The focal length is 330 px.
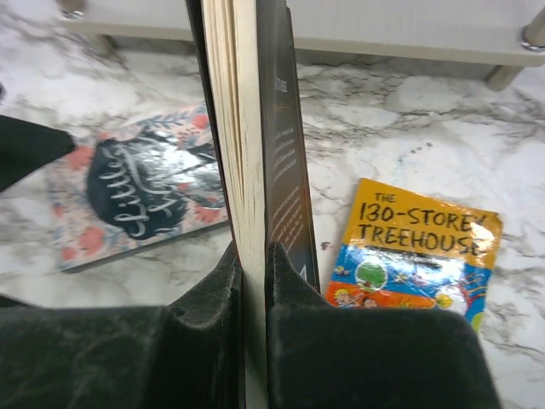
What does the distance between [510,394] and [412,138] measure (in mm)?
252

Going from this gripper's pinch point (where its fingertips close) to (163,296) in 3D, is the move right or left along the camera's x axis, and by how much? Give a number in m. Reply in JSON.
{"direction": "left", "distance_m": 0.105}

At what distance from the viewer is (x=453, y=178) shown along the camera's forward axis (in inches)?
13.37

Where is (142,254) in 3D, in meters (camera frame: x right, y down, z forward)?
(-0.137, 0.049, 0.343)

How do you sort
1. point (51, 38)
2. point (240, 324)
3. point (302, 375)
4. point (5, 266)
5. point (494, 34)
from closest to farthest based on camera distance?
point (302, 375) < point (240, 324) < point (494, 34) < point (5, 266) < point (51, 38)

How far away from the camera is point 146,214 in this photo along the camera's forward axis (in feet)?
1.082

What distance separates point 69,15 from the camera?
349 mm

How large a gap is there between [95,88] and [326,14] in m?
0.283

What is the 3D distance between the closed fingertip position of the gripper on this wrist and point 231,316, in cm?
7.1

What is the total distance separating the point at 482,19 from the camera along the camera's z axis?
31.2 cm

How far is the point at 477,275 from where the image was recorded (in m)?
0.287

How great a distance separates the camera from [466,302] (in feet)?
0.931

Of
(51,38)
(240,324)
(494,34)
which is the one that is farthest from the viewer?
(51,38)

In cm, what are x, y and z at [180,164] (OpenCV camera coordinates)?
(-9.5, -4.3, 33.7)

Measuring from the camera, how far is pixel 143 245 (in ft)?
1.063

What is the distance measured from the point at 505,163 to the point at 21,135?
1.393 feet

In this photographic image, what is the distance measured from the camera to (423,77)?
373 mm

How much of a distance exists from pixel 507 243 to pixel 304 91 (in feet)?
0.856

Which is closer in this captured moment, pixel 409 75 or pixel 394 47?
pixel 394 47

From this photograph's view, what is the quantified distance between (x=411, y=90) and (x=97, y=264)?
0.387 meters

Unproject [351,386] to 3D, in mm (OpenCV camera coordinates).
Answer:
(7, 16, 30)

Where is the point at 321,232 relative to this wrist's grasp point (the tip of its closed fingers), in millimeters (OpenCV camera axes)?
(52, 6, 187)

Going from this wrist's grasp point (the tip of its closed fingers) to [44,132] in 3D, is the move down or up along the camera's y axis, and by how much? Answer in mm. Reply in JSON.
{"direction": "up", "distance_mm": 71}

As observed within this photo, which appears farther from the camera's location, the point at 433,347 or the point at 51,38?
the point at 51,38

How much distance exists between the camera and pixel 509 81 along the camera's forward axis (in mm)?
349

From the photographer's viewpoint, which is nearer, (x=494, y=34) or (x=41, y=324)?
(x=41, y=324)

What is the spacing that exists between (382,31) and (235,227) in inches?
11.98
